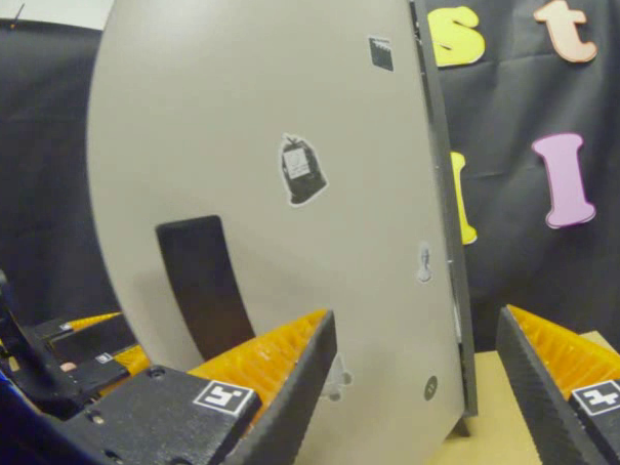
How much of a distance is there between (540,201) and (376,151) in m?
0.672

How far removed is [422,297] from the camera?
33.0 cm

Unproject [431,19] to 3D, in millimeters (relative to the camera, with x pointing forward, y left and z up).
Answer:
(760, -327, 740)

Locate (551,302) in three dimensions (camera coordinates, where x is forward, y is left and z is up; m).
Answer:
(0.707, -0.635, -0.250)

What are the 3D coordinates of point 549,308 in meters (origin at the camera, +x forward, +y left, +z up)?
(0.712, -0.632, -0.272)

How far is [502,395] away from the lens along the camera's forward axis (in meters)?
0.529

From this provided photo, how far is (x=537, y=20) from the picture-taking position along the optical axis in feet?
1.942

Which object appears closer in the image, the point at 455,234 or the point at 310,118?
the point at 310,118

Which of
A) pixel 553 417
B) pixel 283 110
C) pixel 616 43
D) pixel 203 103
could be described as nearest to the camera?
pixel 553 417

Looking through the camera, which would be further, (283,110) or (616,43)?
(616,43)

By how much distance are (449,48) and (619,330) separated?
44.15 inches

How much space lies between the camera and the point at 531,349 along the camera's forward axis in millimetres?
95

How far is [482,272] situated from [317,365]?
805mm

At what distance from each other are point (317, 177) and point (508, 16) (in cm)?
96.2

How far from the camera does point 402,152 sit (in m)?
0.300

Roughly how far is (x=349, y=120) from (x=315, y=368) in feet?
0.676

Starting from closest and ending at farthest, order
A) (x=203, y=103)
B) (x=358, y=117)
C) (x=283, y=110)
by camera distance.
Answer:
(x=203, y=103) < (x=283, y=110) < (x=358, y=117)

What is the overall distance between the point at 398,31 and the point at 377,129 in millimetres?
151

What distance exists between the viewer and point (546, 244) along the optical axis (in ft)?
2.280

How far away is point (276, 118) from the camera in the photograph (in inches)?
7.81

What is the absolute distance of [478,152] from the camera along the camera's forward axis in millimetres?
755

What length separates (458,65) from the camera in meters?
0.745

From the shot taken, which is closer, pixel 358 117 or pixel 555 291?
pixel 358 117
